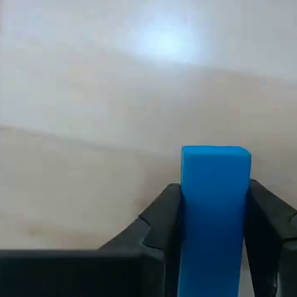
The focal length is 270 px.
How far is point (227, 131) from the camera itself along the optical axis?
0.11 m

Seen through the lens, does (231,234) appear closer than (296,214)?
No

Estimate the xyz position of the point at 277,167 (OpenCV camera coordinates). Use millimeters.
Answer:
(56, 8, 111)

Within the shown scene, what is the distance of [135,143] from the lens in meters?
0.12

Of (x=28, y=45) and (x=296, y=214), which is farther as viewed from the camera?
(x=28, y=45)

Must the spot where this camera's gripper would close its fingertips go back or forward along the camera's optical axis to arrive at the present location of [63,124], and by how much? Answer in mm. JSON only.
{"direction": "forward", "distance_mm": 20}

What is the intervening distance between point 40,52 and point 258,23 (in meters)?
0.10

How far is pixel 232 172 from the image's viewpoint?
9.3cm

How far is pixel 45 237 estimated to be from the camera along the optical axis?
0.14 m

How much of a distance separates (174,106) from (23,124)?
71mm

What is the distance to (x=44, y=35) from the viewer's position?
0.12 metres

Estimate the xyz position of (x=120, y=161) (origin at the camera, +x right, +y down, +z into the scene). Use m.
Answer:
(-0.012, 0.006, 0.124)

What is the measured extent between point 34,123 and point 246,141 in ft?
0.32

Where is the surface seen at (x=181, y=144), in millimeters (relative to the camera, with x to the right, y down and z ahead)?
(15, -2, 118)

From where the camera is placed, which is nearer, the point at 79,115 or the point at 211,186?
the point at 211,186

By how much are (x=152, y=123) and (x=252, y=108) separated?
1.72 inches

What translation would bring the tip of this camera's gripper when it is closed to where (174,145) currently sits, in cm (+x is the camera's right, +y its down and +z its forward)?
(-1.1, -2.1, 1.1)

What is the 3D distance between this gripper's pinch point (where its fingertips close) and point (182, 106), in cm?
3.9

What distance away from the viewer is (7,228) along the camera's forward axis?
0.455 feet

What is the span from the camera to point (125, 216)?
0.414 feet

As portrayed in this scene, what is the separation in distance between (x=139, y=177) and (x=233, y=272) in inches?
2.20

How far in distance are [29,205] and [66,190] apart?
0.02 m

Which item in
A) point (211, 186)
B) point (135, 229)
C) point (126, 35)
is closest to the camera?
point (135, 229)

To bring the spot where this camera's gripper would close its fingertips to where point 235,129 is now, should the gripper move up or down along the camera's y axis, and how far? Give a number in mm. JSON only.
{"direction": "up", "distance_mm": 27}

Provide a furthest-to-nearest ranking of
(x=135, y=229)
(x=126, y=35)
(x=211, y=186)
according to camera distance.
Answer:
(x=126, y=35) > (x=211, y=186) > (x=135, y=229)

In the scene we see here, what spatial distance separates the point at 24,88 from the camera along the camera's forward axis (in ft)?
0.42

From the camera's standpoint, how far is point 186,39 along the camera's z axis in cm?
11.3
